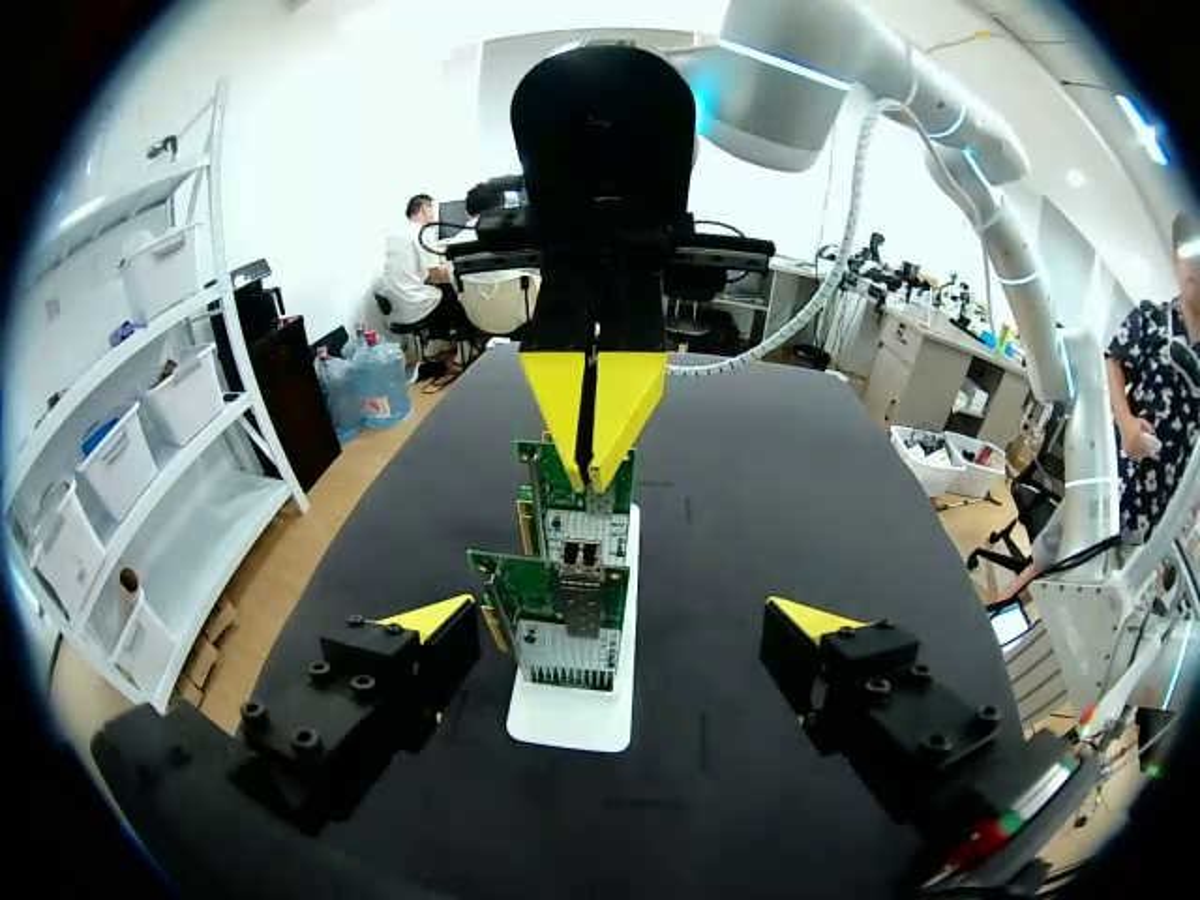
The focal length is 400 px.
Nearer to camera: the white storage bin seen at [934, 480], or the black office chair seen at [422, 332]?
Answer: Should be the white storage bin.
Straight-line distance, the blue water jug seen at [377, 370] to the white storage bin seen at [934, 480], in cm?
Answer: Just about 277.1 centimeters.
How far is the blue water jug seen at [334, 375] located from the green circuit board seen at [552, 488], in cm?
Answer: 190.1 centimeters or so.
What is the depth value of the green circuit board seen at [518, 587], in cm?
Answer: Around 15.5 centimeters.
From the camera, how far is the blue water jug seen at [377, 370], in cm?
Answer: I'd estimate 163.5 centimeters.
